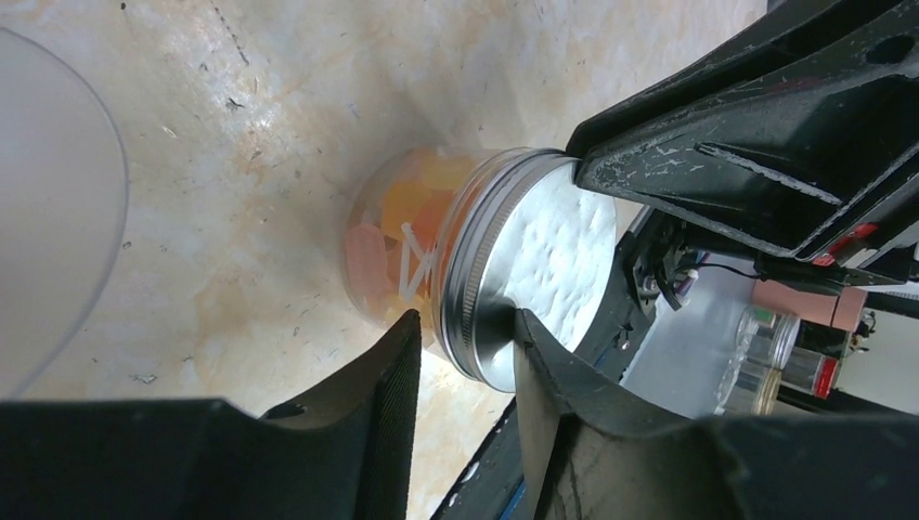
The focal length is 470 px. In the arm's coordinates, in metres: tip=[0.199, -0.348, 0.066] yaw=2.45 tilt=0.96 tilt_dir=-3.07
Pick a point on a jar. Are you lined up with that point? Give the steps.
Jar: at (480, 238)
Going straight down, the gripper lands at: (467, 320)
Gap right in the image ≈ -0.004 m
Gap up in the image ≈ 0.029 m
Image right, in the arm's axes = (cos(yaw), sin(yaw)) = (cos(2.45), sin(2.45)) = (-0.770, 0.638)
Image up, in the arm's axes = (-sin(yaw), cos(yaw)) = (-0.638, -0.770)
Move = gap right × image right + gap up × image up = -0.004 × (-0.770, 0.638) + 0.029 × (-0.638, -0.770) = (-0.015, -0.025) m
New position = tip + move = (0.199, -0.348) + (-0.015, -0.025) = (0.184, -0.373) m
Distance to move = √((-0.015)² + (-0.025)²) = 0.029 m
Lined up (within 0.02 m)? 0.029 ≥ 0.02, so no
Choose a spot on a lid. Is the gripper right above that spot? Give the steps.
Lid: at (531, 260)
Going straight down, the gripper lands at: (467, 320)
Gap right in the image ≈ 0.014 m
Gap up in the image ≈ 0.021 m
Image right, in the arm's axes = (cos(yaw), sin(yaw)) = (cos(2.45), sin(2.45)) = (-0.770, 0.638)
Image up, in the arm's axes = (-sin(yaw), cos(yaw)) = (-0.638, -0.770)
Move = gap right × image right + gap up × image up = 0.014 × (-0.770, 0.638) + 0.021 × (-0.638, -0.770) = (-0.024, -0.007) m
New position = tip + move = (0.199, -0.348) + (-0.024, -0.007) = (0.175, -0.355) m
Distance to move = √((-0.024)² + (-0.007)²) = 0.025 m
Lined up (within 0.02 m)? 0.025 ≥ 0.02, so no
